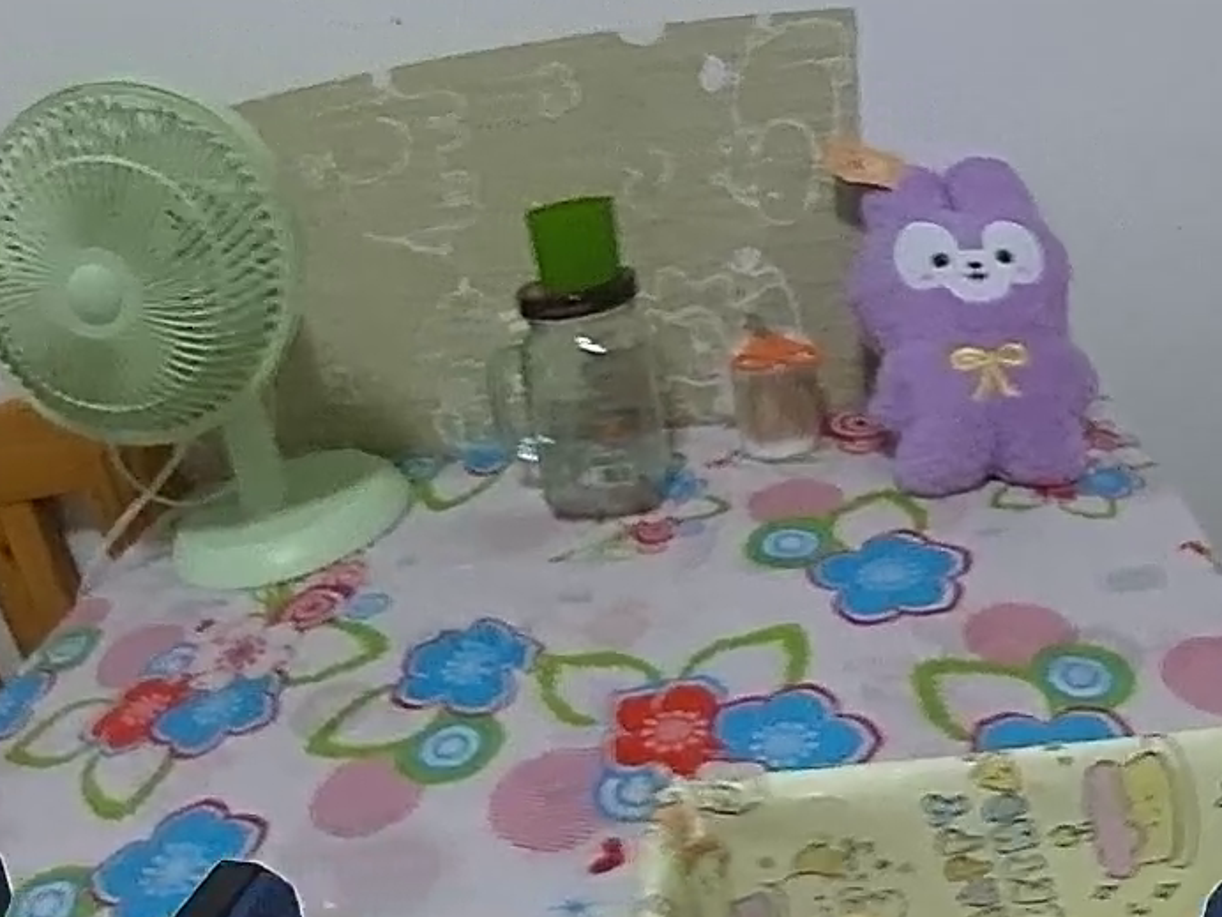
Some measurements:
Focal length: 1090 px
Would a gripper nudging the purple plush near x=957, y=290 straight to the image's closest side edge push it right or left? right
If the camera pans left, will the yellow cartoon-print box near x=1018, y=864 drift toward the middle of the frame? no
